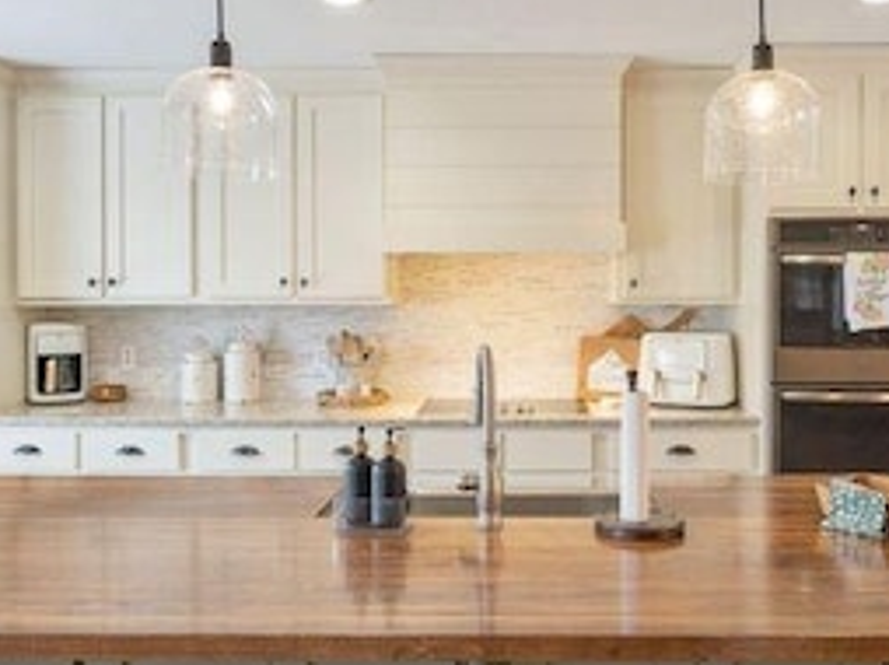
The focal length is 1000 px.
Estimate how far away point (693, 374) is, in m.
3.988
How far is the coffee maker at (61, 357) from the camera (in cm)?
425.8
